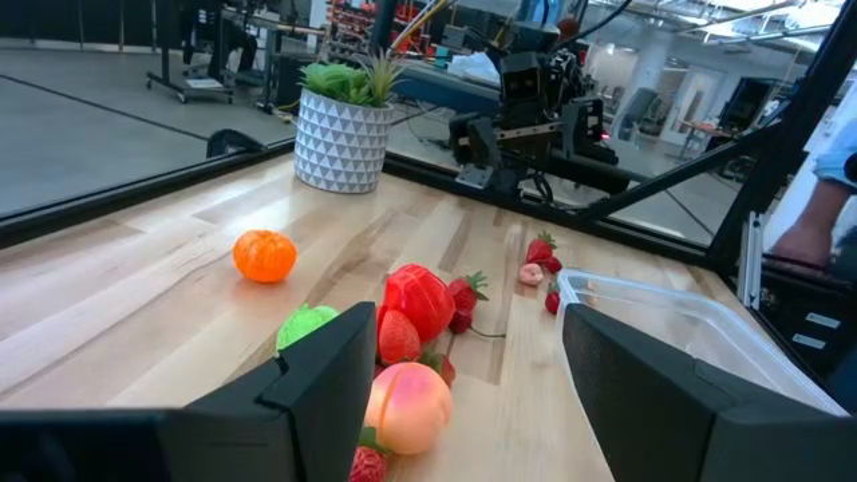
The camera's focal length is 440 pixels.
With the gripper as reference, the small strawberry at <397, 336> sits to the left.
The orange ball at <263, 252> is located three hundred seven millimetres from the end effector's fingertips.
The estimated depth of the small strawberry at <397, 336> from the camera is two hundred ninety-eight millimetres.
